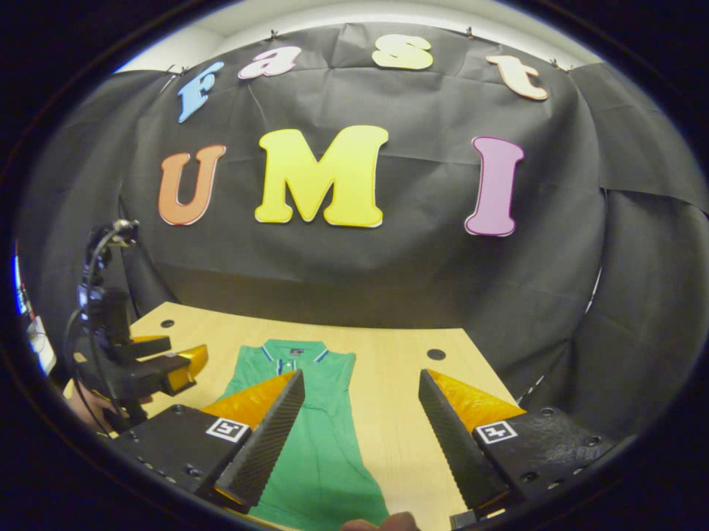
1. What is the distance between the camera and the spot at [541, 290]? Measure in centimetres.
Roughly 56.5 cm from the viewpoint.
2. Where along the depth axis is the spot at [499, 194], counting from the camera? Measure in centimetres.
Estimated at 52.9 cm.
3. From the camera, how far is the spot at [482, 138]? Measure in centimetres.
49.4 cm or so.
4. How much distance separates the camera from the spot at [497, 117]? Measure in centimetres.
The depth is 48.0 cm.
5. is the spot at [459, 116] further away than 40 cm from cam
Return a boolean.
True
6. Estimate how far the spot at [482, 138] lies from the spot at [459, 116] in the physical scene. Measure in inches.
The distance is about 4.1 in.
